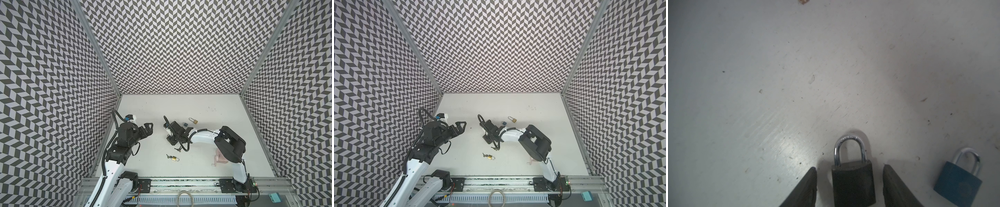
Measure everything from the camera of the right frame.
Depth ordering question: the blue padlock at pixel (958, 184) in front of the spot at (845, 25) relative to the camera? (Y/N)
Y

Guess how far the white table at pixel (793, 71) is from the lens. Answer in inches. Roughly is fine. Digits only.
4

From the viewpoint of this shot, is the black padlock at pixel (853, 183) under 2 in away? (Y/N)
N

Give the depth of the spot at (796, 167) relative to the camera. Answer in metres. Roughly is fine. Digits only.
0.10

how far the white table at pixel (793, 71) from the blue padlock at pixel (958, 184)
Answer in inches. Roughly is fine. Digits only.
6

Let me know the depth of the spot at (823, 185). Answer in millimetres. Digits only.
96

